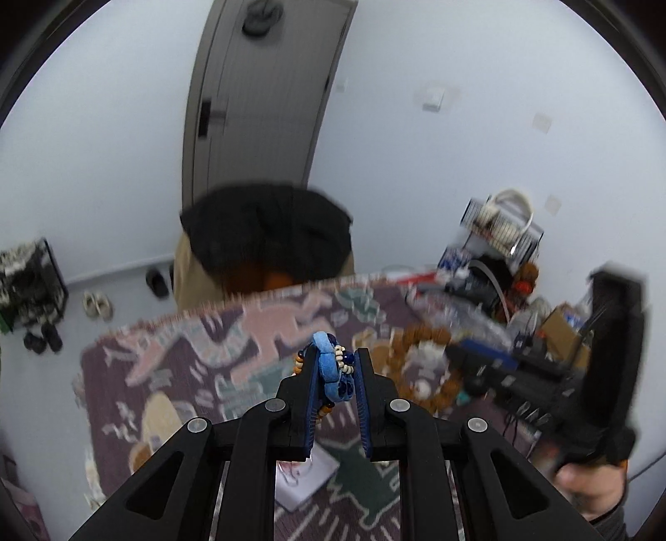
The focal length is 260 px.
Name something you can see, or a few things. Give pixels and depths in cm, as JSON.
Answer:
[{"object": "patterned cloth", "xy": [187, 358], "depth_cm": 39.3}]

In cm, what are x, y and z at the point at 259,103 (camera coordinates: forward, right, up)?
(117.0, -44.4, 109.5)

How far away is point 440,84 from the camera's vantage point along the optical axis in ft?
2.52

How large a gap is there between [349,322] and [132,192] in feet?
4.77

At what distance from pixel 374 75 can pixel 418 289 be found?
1.19 metres

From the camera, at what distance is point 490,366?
150 mm

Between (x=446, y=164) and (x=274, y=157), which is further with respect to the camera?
(x=274, y=157)

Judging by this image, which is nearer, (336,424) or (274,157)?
(336,424)

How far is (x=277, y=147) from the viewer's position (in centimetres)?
145.0

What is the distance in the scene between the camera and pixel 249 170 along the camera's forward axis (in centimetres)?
145.1

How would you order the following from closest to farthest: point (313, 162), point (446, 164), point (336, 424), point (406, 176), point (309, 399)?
point (309, 399), point (336, 424), point (446, 164), point (406, 176), point (313, 162)

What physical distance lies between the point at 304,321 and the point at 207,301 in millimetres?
263

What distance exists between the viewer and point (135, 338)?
1.184 feet

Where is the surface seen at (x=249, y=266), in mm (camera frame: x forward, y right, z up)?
(672, -233, 62)

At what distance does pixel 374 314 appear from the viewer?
606 mm

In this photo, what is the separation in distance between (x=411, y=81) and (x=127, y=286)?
80.06 inches

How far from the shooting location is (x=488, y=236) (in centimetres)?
72.1

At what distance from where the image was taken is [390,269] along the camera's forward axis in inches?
50.58
